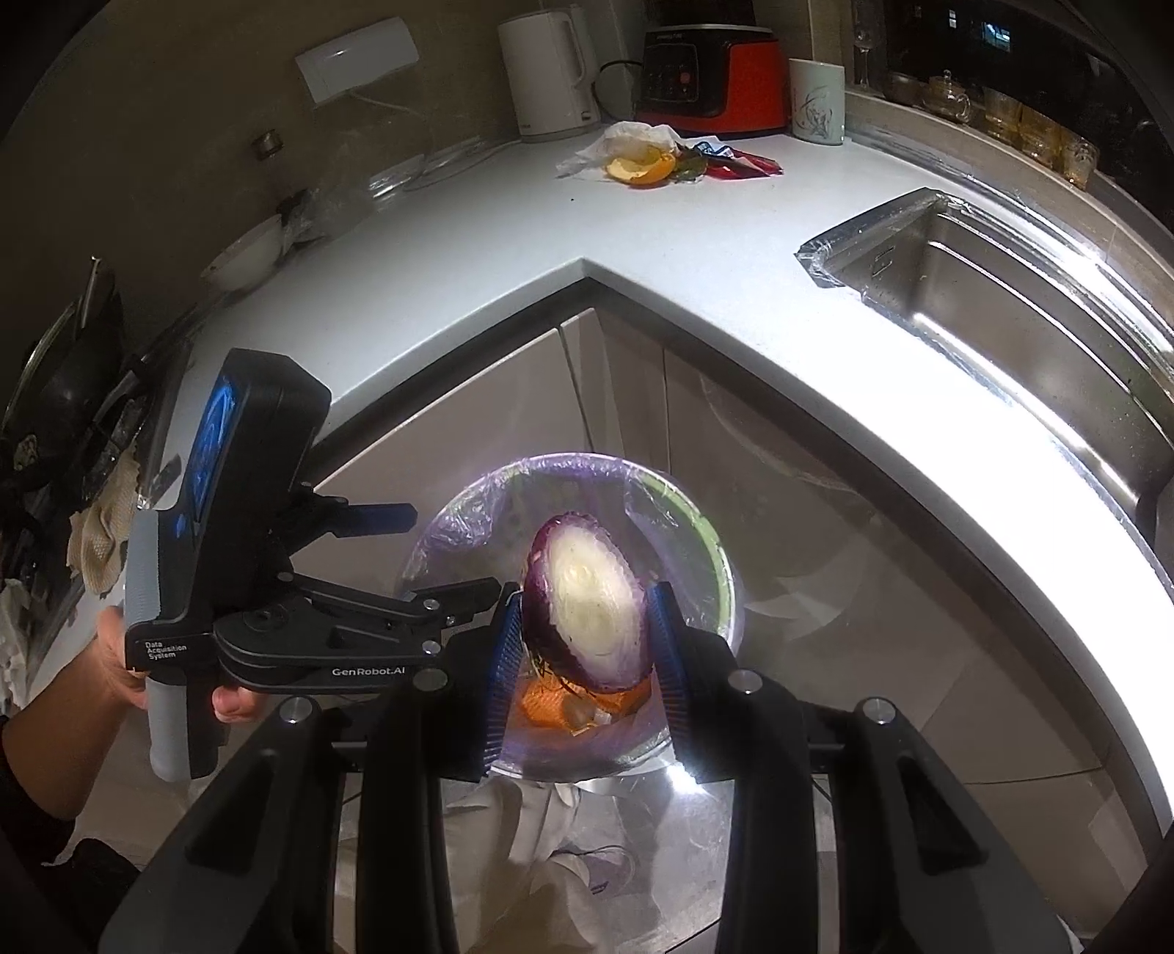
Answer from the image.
Question: As seen in the photo, which lies farther from the camera: the halved purple onion or the white kettle?
Answer: The white kettle

Question: Quick check: the halved purple onion wider than 5 centimetres? (Y/N)
Answer: N

